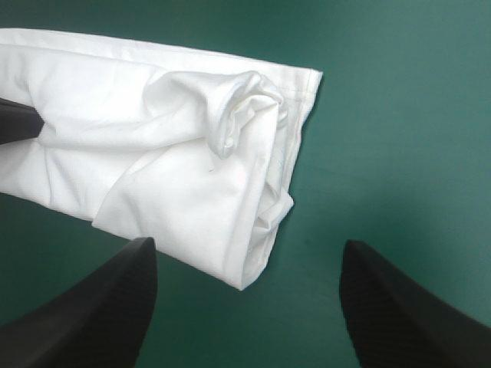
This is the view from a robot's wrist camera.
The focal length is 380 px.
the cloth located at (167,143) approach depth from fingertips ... 14.3 cm
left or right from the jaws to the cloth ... Left
